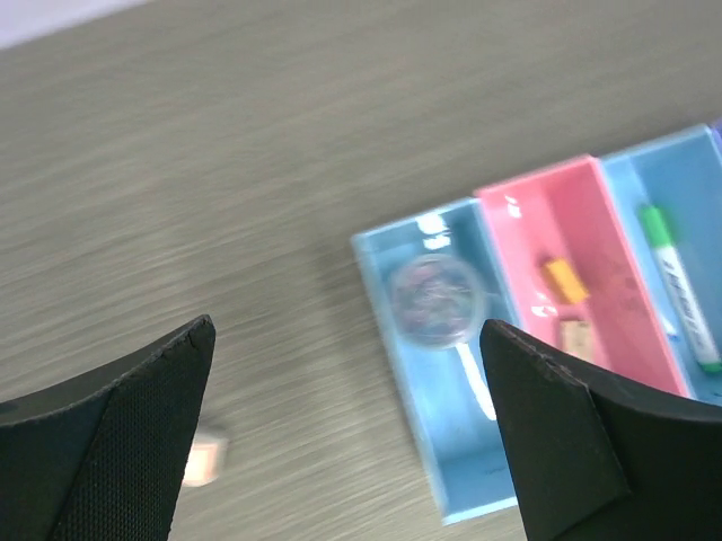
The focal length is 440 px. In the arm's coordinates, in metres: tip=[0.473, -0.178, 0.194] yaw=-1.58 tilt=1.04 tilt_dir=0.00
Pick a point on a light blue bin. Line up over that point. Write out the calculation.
Light blue bin: pixel (459, 445)
Where the gripper would land: (360, 336)
Offset right in the picture ≈ 0.069 m
Offset up in the picture ≈ -0.076 m
Picture right, in the arm's axes = (cos(yaw), sin(yaw)) = (cos(-1.58), sin(-1.58)) = (-0.009, -1.000)
Picture up, in the arm's axes = (-sin(yaw), cos(yaw)) = (1.000, -0.009)
Move = offset right × picture right + offset up × picture up = 0.069 × (-0.009, -1.000) + (-0.076) × (1.000, -0.009) = (-0.077, -0.068) m
Goal = tip + move = (0.473, -0.178) + (-0.077, -0.068) = (0.396, -0.246) m
Distance to move = √((-0.077)² + (-0.068)²) = 0.103 m
Already lined up (within 0.02 m)? 0.103 ≥ 0.02, so no
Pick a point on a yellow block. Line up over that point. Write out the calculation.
Yellow block: pixel (568, 284)
Where the gripper would land: (360, 336)
Offset right in the picture ≈ 0.141 m
Offset up in the picture ≈ 0.033 m
Picture right, in the arm's axes = (cos(yaw), sin(yaw)) = (cos(-1.58), sin(-1.58)) = (-0.009, -1.000)
Picture up, in the arm's axes = (-sin(yaw), cos(yaw)) = (1.000, -0.009)
Move = offset right × picture right + offset up × picture up = 0.141 × (-0.009, -1.000) + 0.033 × (1.000, -0.009) = (0.032, -0.141) m
Goal = tip + move = (0.473, -0.178) + (0.032, -0.141) = (0.505, -0.319) m
Distance to move = √(0.032² + (-0.141)²) = 0.145 m
Already lined up (within 0.02 m)? 0.145 ≥ 0.02, so no
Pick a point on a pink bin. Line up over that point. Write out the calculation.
Pink bin: pixel (553, 213)
Where the gripper would land: (360, 336)
Offset right in the picture ≈ 0.142 m
Offset up in the picture ≈ 0.089 m
Picture right, in the arm's axes = (cos(yaw), sin(yaw)) = (cos(-1.58), sin(-1.58)) = (-0.009, -1.000)
Picture up, in the arm's axes = (-sin(yaw), cos(yaw)) = (1.000, -0.009)
Move = offset right × picture right + offset up × picture up = 0.142 × (-0.009, -1.000) + 0.089 × (1.000, -0.009) = (0.088, -0.143) m
Goal = tip + move = (0.473, -0.178) + (0.088, -0.143) = (0.561, -0.321) m
Distance to move = √(0.088² + (-0.143)²) = 0.168 m
Already lined up (within 0.02 m)? 0.168 ≥ 0.02, so no
